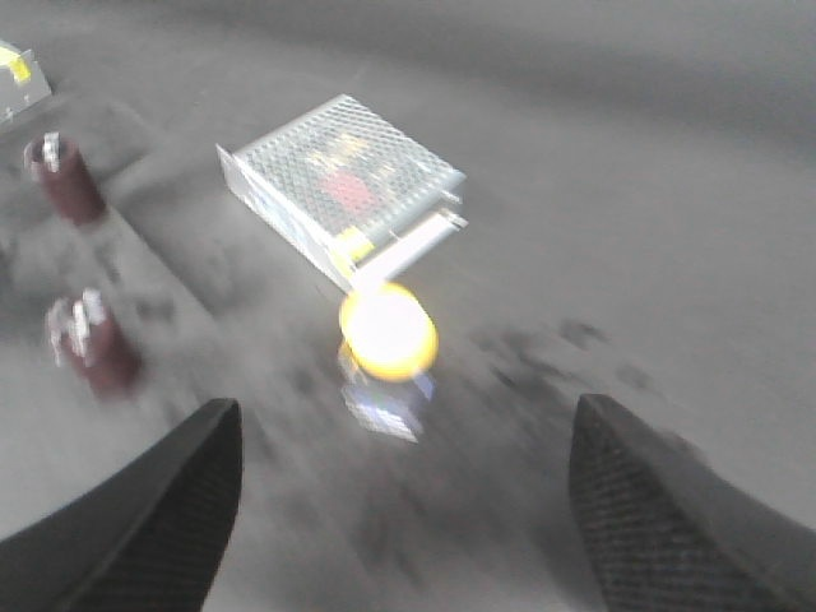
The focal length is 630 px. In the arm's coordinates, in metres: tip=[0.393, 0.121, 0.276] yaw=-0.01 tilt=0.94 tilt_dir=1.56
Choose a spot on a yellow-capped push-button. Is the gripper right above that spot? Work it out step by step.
Yellow-capped push-button: at (389, 335)
Going straight down, the gripper lands at: (395, 590)
Offset right in the image ≈ -0.005 m
Offset up in the image ≈ 0.093 m
Image right, in the arm's axes = (cos(yaw), sin(yaw)) = (cos(-0.01), sin(-0.01)) = (1.000, -0.010)
Image up, in the arm's axes = (-sin(yaw), cos(yaw)) = (0.010, 1.000)
Move = offset right × image right + offset up × image up = -0.005 × (1.000, -0.010) + 0.093 × (0.010, 1.000) = (-0.004, 0.093) m
Target = tip + move = (0.393, 0.121) + (-0.004, 0.093) = (0.389, 0.214) m
Length of the move = √((-0.004)² + 0.093²) = 0.093 m
Lined up (within 0.02 m)? 0.093 ≥ 0.02, so no
